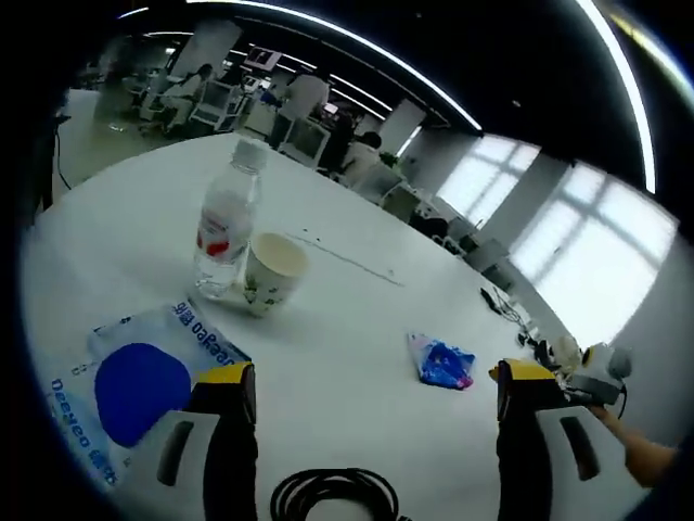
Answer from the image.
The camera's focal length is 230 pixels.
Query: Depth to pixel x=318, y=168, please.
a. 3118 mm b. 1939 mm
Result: b.
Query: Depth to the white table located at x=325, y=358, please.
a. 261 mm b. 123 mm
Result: a.
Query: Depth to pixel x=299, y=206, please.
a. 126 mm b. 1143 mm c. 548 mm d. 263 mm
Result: c.
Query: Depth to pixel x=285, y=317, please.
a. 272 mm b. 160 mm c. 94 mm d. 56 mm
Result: a.
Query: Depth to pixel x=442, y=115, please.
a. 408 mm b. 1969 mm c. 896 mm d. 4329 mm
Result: d.
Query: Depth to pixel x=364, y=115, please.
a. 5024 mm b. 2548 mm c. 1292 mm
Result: a.
